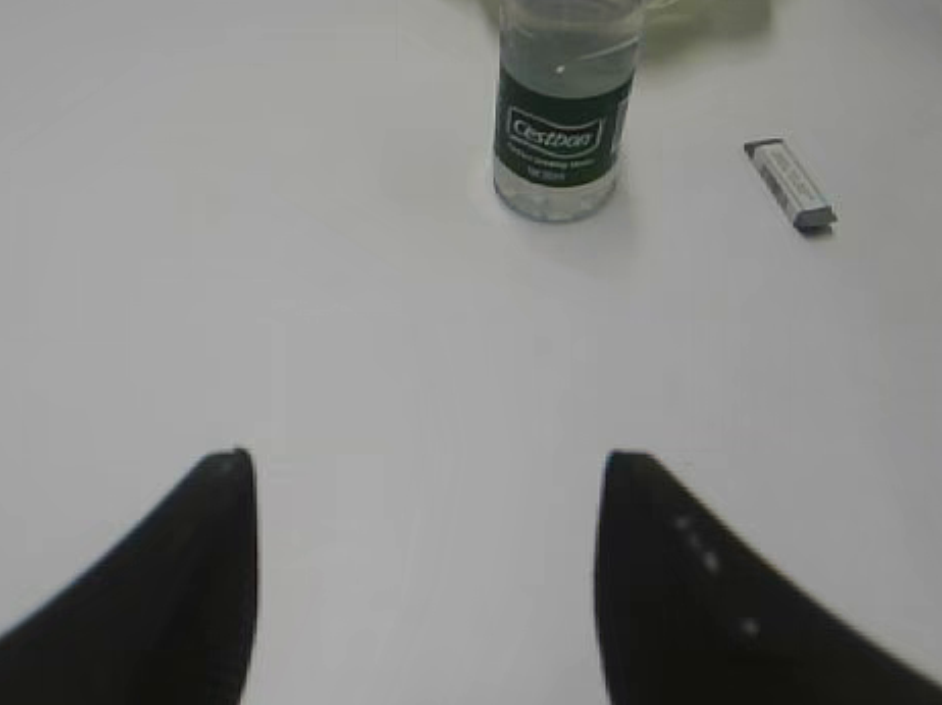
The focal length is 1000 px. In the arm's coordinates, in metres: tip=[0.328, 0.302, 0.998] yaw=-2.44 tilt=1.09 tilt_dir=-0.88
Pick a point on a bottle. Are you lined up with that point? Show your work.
Bottle: at (569, 47)
Spot straight below the gripper: below the image
Gap right in the image ≈ 0.066 m
Gap up in the image ≈ 0.276 m
Image right, in the arm's axes = (cos(yaw), sin(yaw)) = (cos(-2.44), sin(-2.44)) = (-0.764, -0.645)
Image up, in the arm's axes = (-sin(yaw), cos(yaw)) = (0.645, -0.764)
Move = gap right × image right + gap up × image up = 0.066 × (-0.764, -0.645) + 0.276 × (0.645, -0.764) = (0.128, -0.253) m
Target = tip + move = (0.328, 0.302) + (0.128, -0.253) = (0.456, 0.049) m
Distance to move = √(0.128² + (-0.253)²) = 0.284 m
Lined up (within 0.02 m)? 0.284 ≥ 0.02, so no
